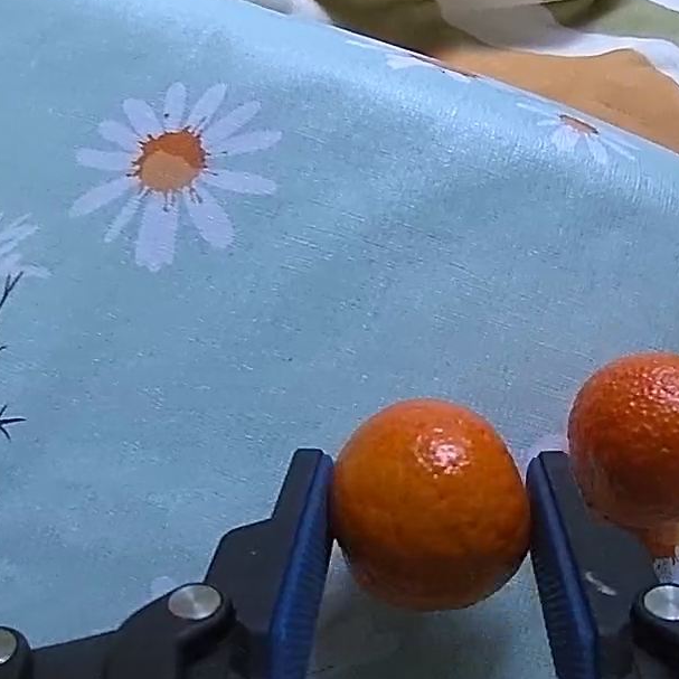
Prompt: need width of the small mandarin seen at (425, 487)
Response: That'd be about 1.3 inches.

